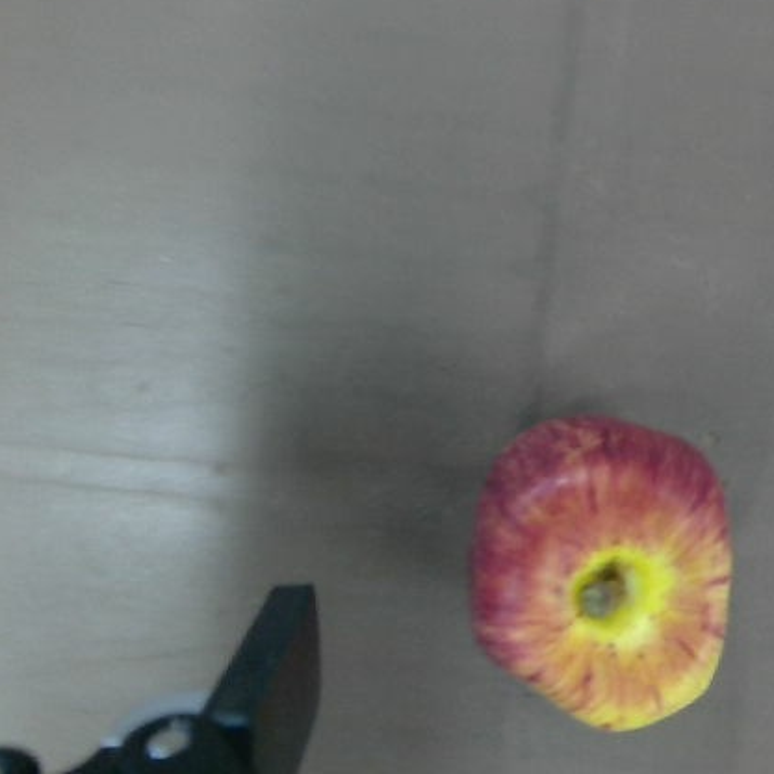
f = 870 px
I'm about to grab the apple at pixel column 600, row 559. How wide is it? approx. 0.055 metres
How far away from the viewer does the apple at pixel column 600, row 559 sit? approx. 0.183 metres
